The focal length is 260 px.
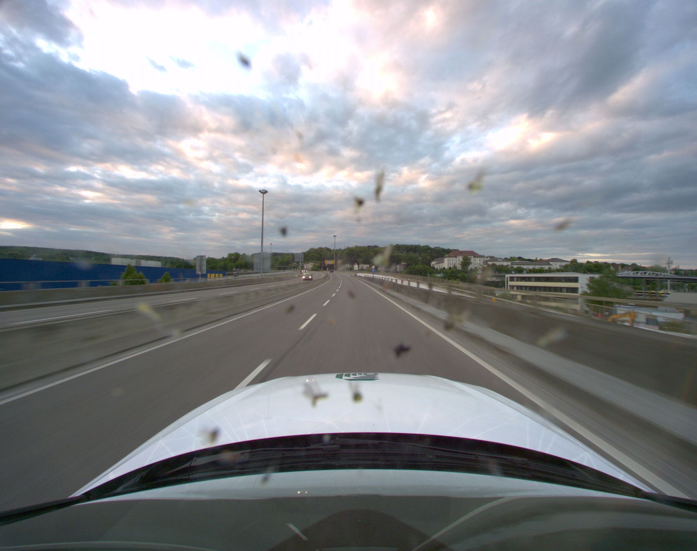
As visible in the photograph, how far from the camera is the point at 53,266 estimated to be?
48368mm

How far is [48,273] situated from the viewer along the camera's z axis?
156 ft

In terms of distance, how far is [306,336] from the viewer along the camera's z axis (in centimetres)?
662

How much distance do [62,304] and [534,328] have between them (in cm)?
1945

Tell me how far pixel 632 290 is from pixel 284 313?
78584 mm

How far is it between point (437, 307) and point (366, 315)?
9.41ft

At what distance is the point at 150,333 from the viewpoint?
6.56 meters

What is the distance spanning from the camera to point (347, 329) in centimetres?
727

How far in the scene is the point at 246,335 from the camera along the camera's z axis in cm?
680

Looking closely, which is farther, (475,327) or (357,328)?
(357,328)

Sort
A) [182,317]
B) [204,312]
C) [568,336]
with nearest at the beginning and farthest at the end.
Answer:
[568,336], [182,317], [204,312]

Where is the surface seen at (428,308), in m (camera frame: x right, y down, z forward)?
(2.87, 1.32, 9.98)

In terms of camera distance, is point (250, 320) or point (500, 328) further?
point (250, 320)

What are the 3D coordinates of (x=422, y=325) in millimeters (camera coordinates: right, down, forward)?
(2031, 1498, 7672)

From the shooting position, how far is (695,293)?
3057 inches

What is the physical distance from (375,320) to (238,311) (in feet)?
20.2

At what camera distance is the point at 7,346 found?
13.8 feet

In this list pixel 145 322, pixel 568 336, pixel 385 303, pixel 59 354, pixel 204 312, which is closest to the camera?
pixel 568 336

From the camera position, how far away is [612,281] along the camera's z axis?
194 ft

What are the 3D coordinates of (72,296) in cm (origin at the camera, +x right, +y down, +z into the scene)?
(-1492, 120, 1384)

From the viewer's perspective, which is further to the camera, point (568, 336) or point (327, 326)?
point (327, 326)

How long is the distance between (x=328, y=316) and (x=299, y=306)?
360 centimetres

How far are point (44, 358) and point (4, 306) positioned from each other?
11205mm
